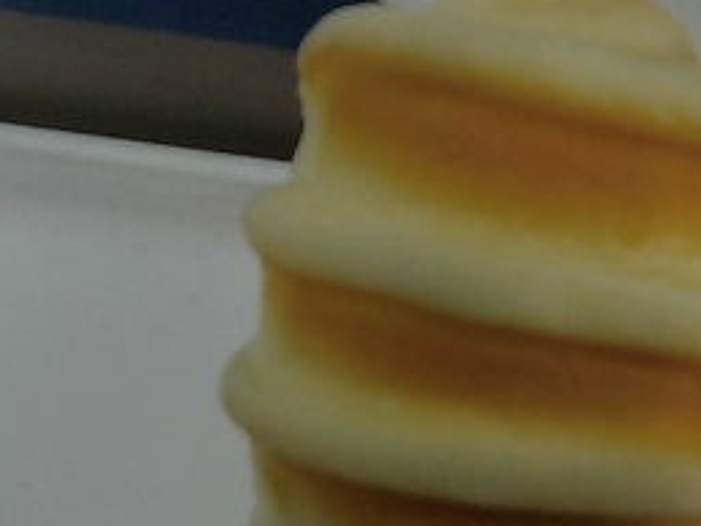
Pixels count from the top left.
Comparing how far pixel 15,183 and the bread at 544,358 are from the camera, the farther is pixel 15,183.
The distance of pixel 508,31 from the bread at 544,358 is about 3.3cm.
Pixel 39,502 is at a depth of 21.0cm.
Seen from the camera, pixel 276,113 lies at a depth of 19.8cm.
